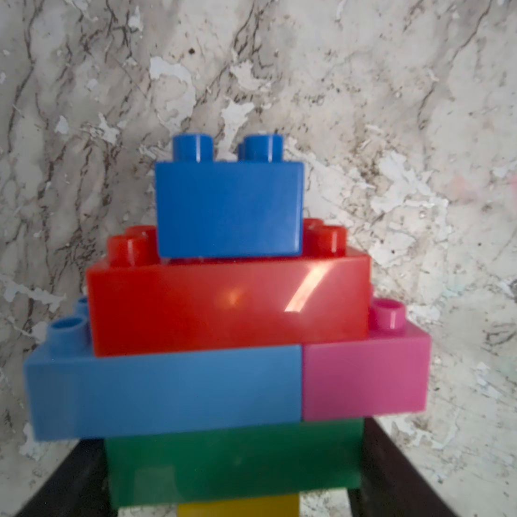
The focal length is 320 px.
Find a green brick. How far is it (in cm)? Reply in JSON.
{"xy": [294, 457], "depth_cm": 7.1}
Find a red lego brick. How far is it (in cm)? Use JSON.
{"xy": [178, 304], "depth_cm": 6.5}
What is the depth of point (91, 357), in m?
0.066
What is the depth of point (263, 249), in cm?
6.7
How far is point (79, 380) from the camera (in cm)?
6.6
